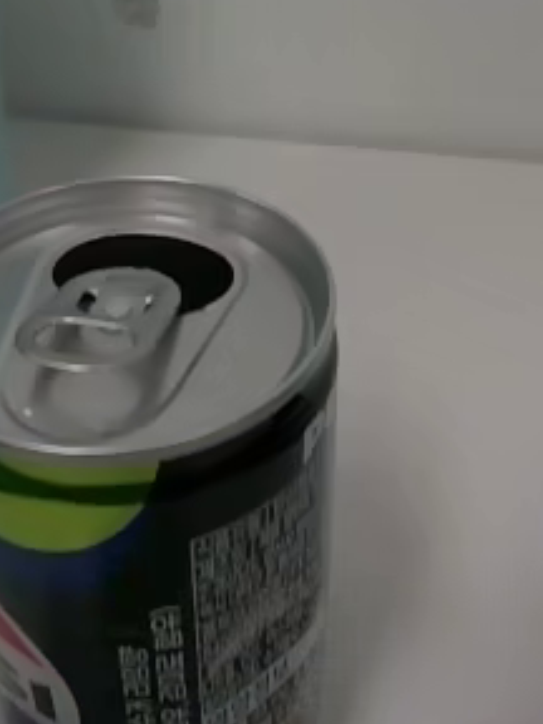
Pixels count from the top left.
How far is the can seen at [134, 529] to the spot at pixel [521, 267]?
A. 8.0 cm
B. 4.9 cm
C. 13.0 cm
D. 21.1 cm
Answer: D
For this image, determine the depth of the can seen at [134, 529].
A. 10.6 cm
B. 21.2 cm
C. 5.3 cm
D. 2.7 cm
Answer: A
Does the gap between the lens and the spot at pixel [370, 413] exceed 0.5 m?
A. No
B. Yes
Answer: A
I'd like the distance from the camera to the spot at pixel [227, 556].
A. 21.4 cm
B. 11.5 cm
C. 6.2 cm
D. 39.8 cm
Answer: B
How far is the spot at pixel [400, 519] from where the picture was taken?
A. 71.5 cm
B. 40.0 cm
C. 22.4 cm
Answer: C
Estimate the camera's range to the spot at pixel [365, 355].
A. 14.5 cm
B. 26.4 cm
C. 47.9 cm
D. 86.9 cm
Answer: B
